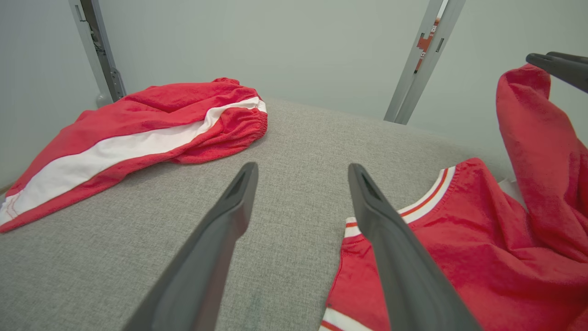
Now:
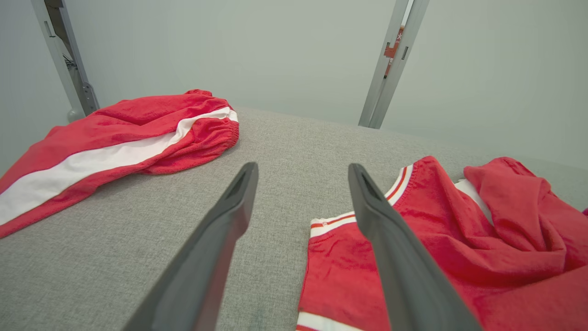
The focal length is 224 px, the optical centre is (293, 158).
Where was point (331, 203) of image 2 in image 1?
hidden
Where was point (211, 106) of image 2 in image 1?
[239, 95]
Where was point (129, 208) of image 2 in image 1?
[158, 197]
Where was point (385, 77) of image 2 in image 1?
[415, 71]
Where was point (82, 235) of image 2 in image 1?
[112, 223]
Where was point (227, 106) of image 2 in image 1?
[256, 96]
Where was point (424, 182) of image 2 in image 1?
[467, 186]
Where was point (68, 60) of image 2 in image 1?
[96, 46]
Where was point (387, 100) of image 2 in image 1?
[417, 95]
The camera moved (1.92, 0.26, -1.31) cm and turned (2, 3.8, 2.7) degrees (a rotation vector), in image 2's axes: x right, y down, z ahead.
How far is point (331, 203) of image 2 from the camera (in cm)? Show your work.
Same point in image 1: hidden, so can't triangulate
Estimated depth ~ 24.8 cm
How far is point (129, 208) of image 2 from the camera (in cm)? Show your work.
Same point in image 1: (158, 197)
Lens distortion: small
Corrected for the turn = (158, 197) rotated by (-2, -3.8, -2.7) degrees = (138, 214)
Shift in x = 138 - 129 = 9 px, too small to triangulate
Estimated depth ~ 21.5 cm
